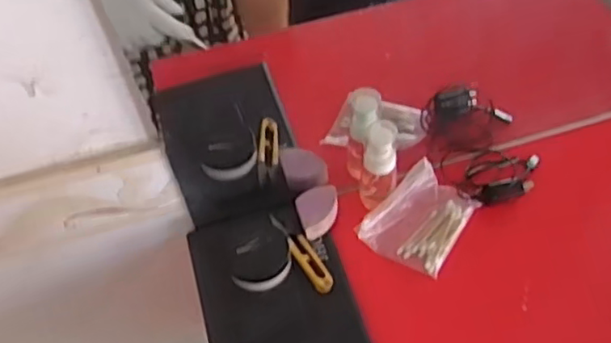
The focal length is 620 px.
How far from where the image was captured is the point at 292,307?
0.600 meters

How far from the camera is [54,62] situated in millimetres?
492

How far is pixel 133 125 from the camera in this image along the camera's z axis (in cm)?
56.1

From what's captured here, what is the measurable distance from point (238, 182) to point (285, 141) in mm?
94

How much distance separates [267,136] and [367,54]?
0.652ft

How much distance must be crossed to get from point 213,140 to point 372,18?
281 mm

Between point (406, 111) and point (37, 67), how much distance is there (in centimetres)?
42.6

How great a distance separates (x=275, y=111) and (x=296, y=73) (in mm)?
112

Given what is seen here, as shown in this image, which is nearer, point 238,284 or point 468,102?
point 238,284

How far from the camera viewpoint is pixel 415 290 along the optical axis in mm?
621

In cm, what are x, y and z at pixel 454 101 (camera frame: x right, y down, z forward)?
(17.9, -8.4, 73.7)

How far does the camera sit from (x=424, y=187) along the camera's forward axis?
0.679 metres

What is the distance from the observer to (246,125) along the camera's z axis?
0.741 metres

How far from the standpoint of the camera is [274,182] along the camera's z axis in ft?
2.294

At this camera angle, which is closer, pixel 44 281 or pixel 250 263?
pixel 250 263

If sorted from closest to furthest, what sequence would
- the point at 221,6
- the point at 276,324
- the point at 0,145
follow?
1. the point at 0,145
2. the point at 276,324
3. the point at 221,6

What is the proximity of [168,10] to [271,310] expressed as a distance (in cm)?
48.7

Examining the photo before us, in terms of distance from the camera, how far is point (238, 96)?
78.2 centimetres

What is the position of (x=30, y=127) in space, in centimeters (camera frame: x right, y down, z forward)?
(-22.8, -3.5, 53.1)

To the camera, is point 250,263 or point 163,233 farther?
point 163,233

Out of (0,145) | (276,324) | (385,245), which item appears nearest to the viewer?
(0,145)

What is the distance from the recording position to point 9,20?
0.458 meters

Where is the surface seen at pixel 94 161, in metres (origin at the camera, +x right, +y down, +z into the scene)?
(-0.192, -0.008, 0.577)
